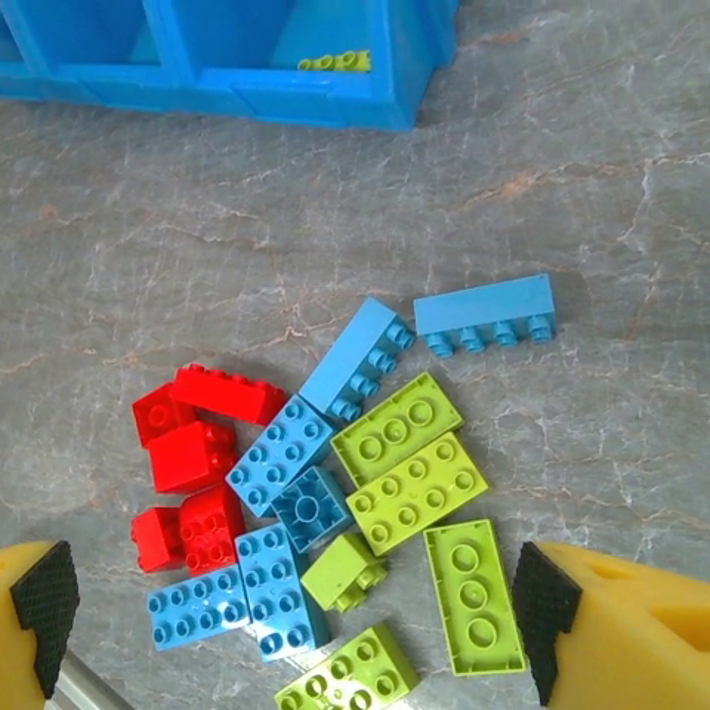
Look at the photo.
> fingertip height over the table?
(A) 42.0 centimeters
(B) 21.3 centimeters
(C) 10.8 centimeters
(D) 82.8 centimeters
B
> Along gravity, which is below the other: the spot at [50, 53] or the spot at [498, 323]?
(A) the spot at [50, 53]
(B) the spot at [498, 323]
B
